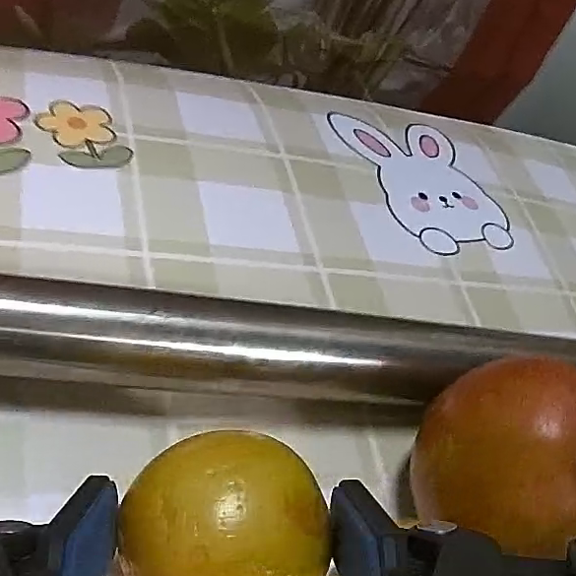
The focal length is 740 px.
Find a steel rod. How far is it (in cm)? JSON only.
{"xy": [38, 319], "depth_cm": 16.8}
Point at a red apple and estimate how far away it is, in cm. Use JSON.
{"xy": [521, 457], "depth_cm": 15.9}
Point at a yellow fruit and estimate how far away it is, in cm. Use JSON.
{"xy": [225, 531], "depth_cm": 12.8}
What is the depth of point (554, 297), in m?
0.284
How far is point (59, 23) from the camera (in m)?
0.444
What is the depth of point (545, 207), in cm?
32.7
